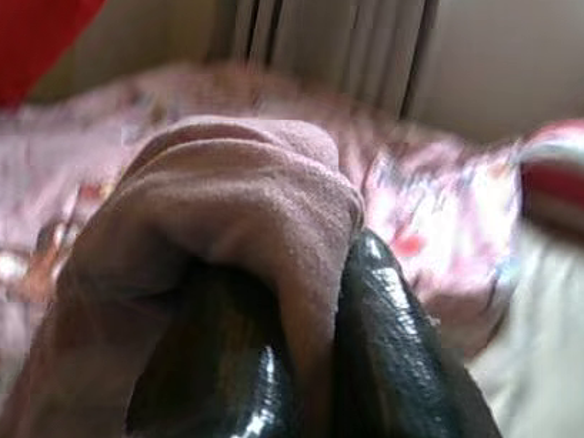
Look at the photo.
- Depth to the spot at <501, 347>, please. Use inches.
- 29.6in
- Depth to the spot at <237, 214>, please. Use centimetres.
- 6.8cm
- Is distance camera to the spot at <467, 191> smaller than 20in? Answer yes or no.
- no
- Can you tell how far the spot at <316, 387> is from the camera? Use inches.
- 2.4in
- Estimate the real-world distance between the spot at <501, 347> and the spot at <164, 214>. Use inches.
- 29.8in
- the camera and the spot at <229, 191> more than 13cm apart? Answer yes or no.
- no
